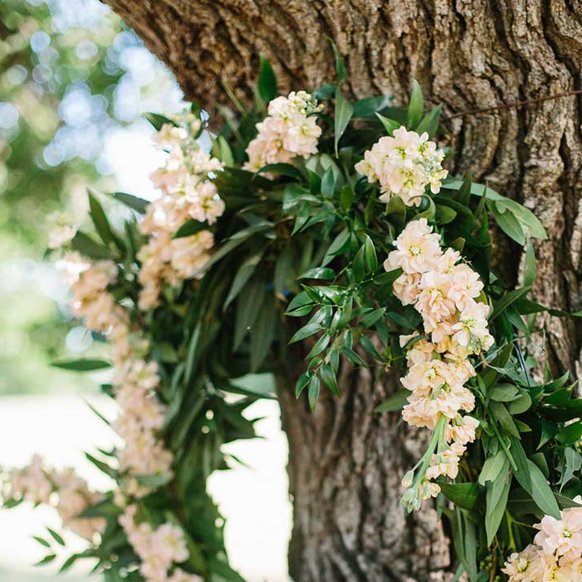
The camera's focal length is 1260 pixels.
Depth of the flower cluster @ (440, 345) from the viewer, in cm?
84.9 cm
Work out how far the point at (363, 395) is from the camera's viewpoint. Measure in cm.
106.4 cm
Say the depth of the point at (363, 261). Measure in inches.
34.4 in
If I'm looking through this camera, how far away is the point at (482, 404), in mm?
874 mm
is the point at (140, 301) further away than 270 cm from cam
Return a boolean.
False
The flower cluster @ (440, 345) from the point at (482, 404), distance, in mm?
55 mm
